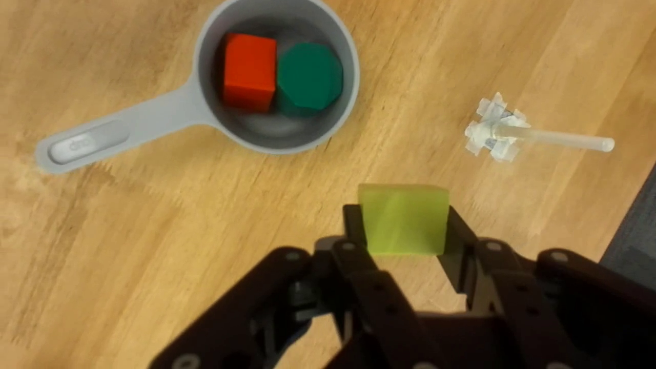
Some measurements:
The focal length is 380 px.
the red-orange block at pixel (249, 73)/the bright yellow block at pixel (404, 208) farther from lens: The red-orange block.
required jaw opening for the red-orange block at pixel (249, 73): 28 millimeters.
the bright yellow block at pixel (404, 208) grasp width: 34 millimeters.
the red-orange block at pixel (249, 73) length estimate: 45 millimeters.
